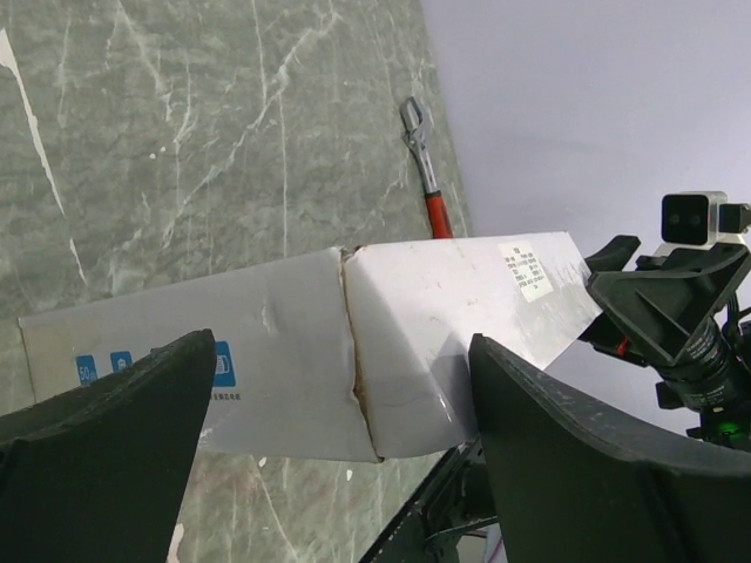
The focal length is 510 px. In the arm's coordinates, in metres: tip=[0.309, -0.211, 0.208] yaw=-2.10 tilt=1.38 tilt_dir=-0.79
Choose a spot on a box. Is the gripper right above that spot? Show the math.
Box: at (343, 325)
Spot straight below the gripper: (340, 344)
Gap right in the picture ~ -0.012 m
Gap up in the picture ~ 0.001 m
Picture right, in the arm's axes = (cos(yaw), sin(yaw)) = (cos(-2.10), sin(-2.10)) = (-0.505, -0.863)
Picture up, in the arm's axes = (-sin(yaw), cos(yaw)) = (0.863, -0.505)
Move = gap right * picture right + gap up * picture up = -0.012 * (-0.505, -0.863) + 0.001 * (0.863, -0.505) = (0.007, 0.010) m
Goal = tip + move = (0.309, -0.211) + (0.007, 0.010) = (0.316, -0.201) m
Distance to move = sqrt(0.007**2 + 0.010**2) = 0.012 m
Lined up (within 0.02 m)? 0.012 < 0.02, so yes
